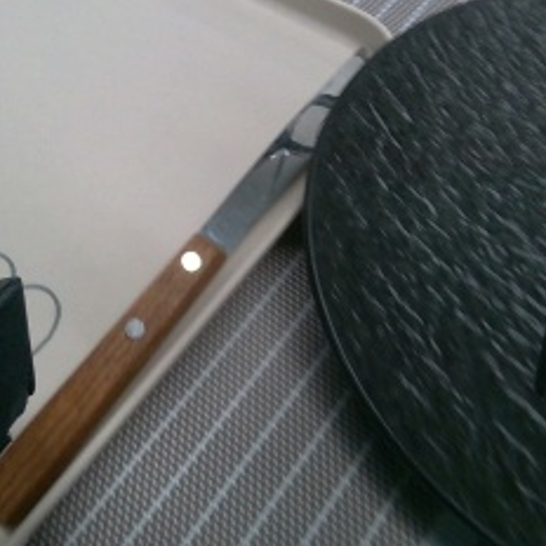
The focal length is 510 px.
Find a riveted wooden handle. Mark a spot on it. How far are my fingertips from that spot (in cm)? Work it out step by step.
Where the fingertips would meet: pixel (275, 292), depth ≈ 11.2 cm
Riveted wooden handle: pixel (50, 443), depth ≈ 14.5 cm
Forward = object depth − fingertip depth = 14.5 − 11.2 = 3.3 cm
Right of the fingertips ≈ -6.1 cm
Down from the fingertips ≈ 4.5 cm
Distance = √(forward² + right² + down²) = √(3.3² + (-6.1)² + 4.5²) = 8.3 cm
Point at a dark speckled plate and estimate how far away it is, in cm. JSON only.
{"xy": [523, 156], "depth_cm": 17.3}
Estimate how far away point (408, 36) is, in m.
0.185
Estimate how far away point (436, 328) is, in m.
0.147
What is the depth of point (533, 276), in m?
0.156
